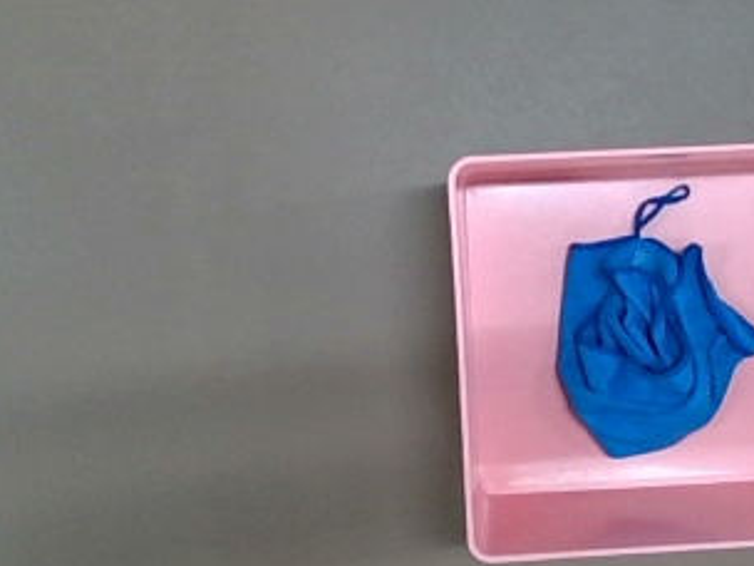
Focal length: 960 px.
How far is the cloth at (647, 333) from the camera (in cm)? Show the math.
Real size ≈ 14.2 cm
Endpoints: (600, 241), (697, 431)
Apparent size = √((697 − 600)² + (431 − 241)²) = 213 px
Distance from the camera = focal length × real size / apparent size = 960 × 14.2 / 213 = 64.0 cm
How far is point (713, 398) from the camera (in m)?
0.636
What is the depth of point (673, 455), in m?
0.668
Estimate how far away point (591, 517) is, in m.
0.625
